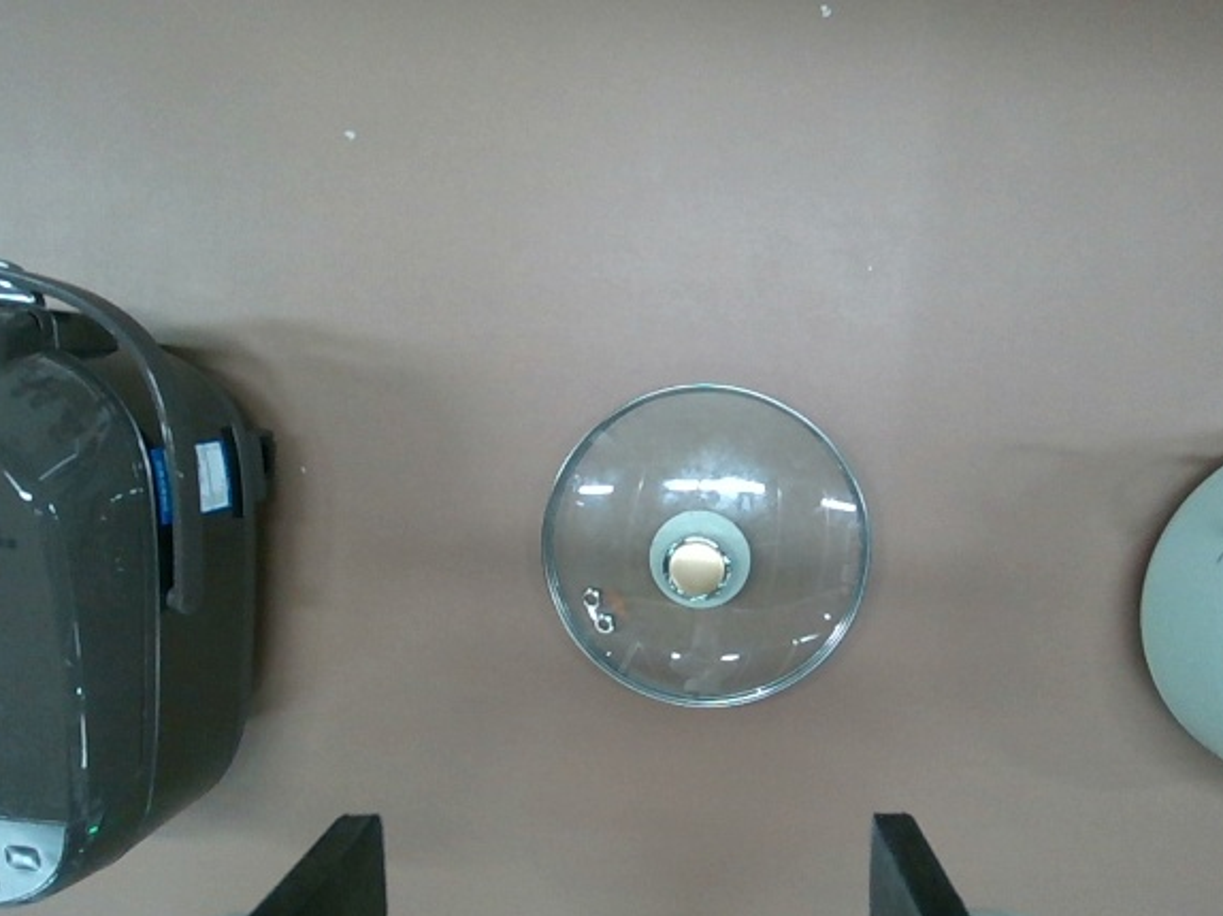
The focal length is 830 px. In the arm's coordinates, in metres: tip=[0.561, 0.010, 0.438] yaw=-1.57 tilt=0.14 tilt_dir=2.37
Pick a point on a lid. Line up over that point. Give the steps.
Lid: at (706, 527)
Going straight down, the gripper lands at: (728, 490)
Gap right in the image ≈ -0.014 m
Gap up in the image ≈ -0.020 m
Image right, in the arm's axes = (cos(yaw), sin(yaw)) = (cos(-1.57), sin(-1.57)) = (0.001, -1.000)
Image up, in the arm's axes = (-sin(yaw), cos(yaw)) = (1.000, 0.001)
Move = gap right × image right + gap up × image up = -0.014 × (0.001, -1.000) + (-0.020) × (1.000, 0.001) = (-0.020, 0.014) m
Target = tip + move = (0.561, 0.010) + (-0.020, 0.014) = (0.541, 0.024) m
Length of the move = √((-0.020)² + 0.014²) = 0.024 m
Already lined up (within 0.02 m)? 0.024 ≥ 0.02, so no
